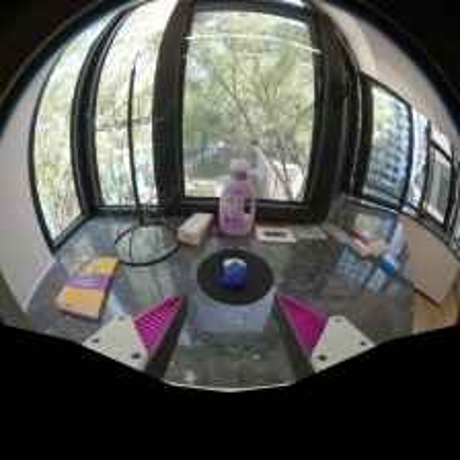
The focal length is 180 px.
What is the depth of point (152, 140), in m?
0.581
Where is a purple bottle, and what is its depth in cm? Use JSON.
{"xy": [233, 220], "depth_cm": 64.1}
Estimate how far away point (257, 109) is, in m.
0.571
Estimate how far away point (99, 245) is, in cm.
56.3
